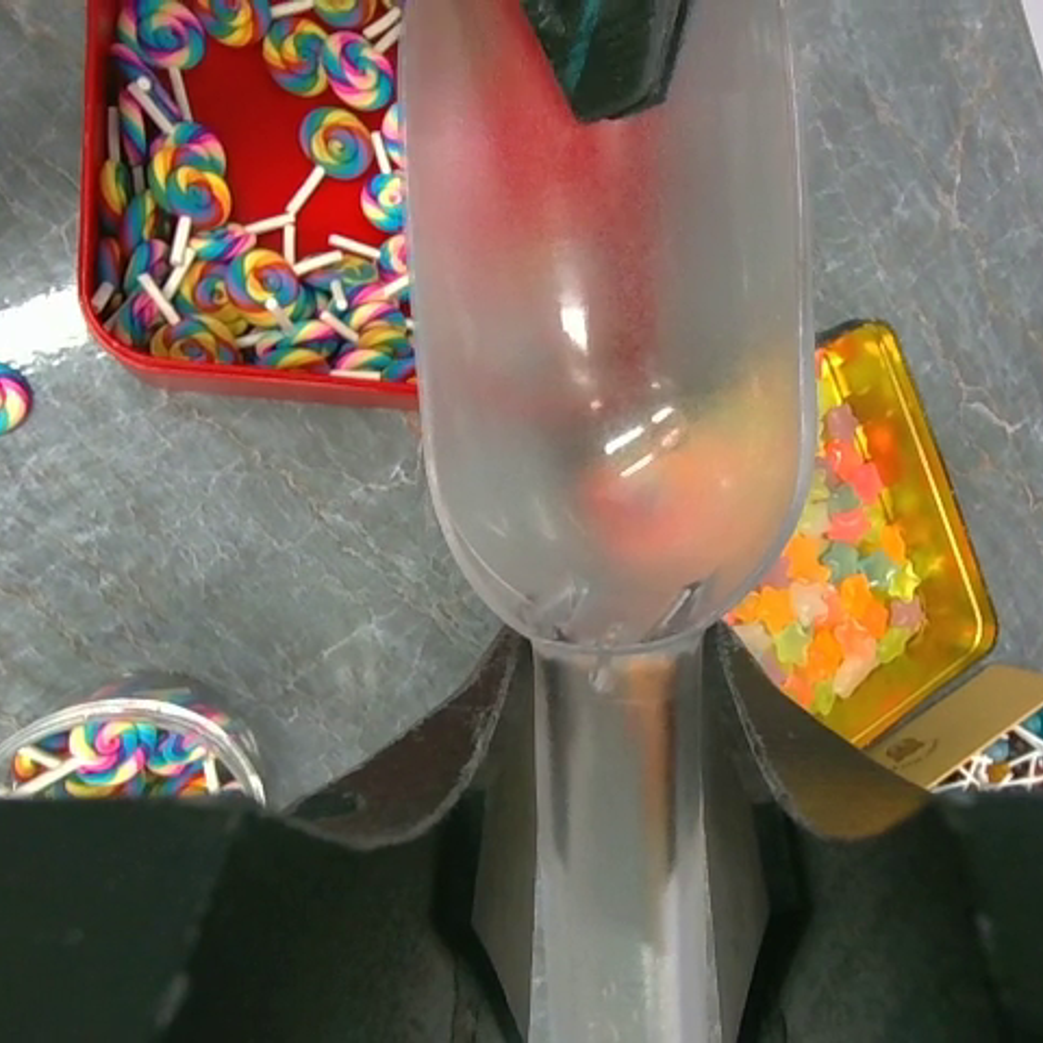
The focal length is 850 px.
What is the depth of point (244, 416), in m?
0.312
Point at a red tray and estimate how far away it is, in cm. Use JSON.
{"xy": [237, 98], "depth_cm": 30.2}
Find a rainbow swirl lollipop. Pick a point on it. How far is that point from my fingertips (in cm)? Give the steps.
Where the fingertips would meet: pixel (626, 642), depth: about 14.9 cm
Rainbow swirl lollipop: pixel (296, 42), depth: about 30.7 cm
Ahead = object depth - fingertip depth = 30.7 - 14.9 = 15.8 cm
Right of the fingertips: about -12.2 cm
Down from the fingertips: about -19.7 cm
Total distance = sqrt(ahead^2 + right^2 + down^2) = sqrt(15.8^2 + (-12.2)^2 + (-19.7)^2) = 28.0 cm
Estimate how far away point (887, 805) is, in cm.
7.2
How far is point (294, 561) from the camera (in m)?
0.321
